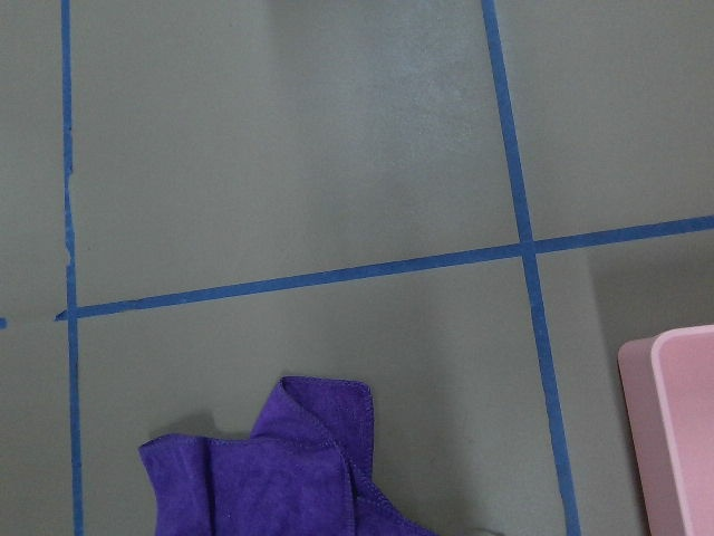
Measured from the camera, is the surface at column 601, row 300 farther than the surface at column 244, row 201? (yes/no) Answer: no
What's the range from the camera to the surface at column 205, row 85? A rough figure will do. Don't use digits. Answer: forty-seven centimetres
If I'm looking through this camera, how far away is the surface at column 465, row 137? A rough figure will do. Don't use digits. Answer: forty-two centimetres
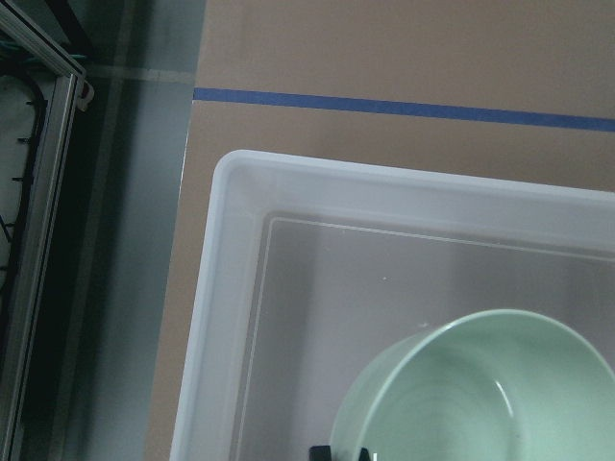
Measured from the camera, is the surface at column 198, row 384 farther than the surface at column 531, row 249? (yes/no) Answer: no
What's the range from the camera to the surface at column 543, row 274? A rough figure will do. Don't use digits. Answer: thirty-one centimetres
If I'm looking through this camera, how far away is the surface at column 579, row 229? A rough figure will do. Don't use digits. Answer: twenty-eight centimetres
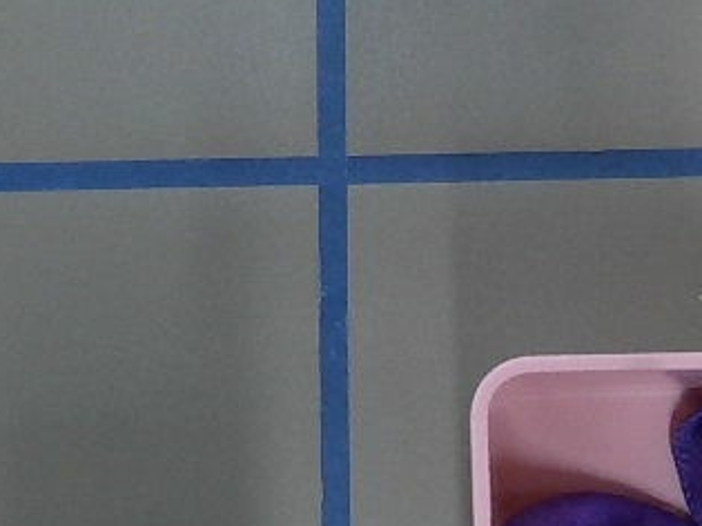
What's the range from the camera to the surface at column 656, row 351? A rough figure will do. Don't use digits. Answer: thirty-five centimetres
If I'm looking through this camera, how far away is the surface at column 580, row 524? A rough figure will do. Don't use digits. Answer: thirty-three centimetres
